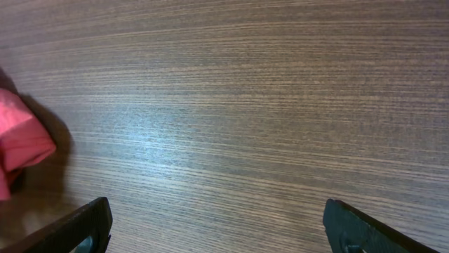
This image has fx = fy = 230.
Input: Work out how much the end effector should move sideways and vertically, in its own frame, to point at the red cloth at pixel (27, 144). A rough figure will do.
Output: 20 cm left, then 4 cm down
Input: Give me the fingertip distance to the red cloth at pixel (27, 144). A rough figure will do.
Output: 24 cm
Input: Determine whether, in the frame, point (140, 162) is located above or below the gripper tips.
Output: above
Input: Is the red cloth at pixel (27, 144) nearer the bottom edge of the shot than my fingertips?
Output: no
